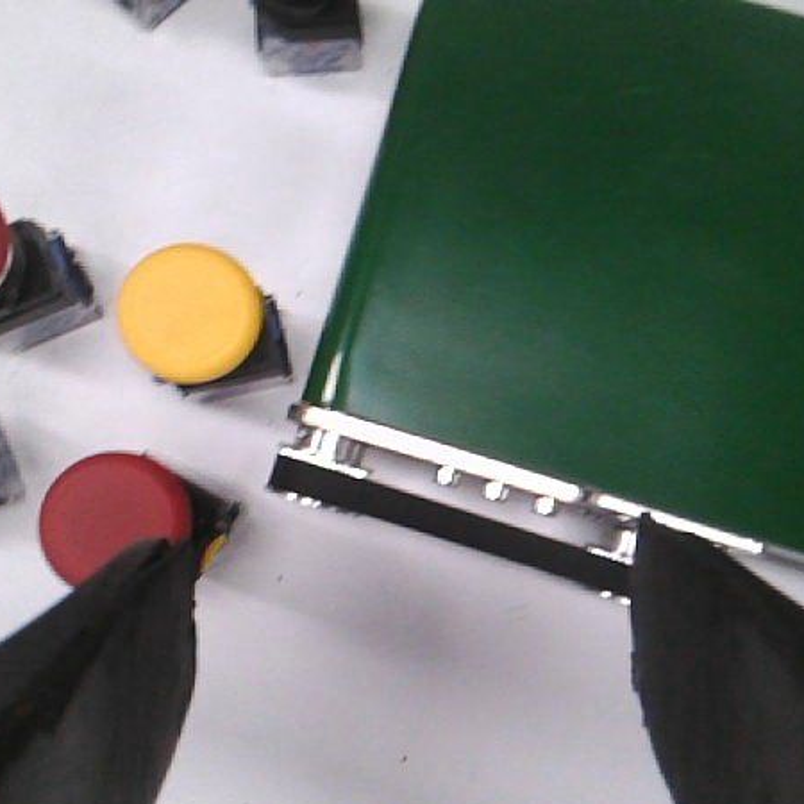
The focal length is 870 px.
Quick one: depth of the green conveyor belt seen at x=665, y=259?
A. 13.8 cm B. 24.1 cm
B
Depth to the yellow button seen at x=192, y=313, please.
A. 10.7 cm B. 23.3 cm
B
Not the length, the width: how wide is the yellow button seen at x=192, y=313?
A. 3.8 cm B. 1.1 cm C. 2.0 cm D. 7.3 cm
A
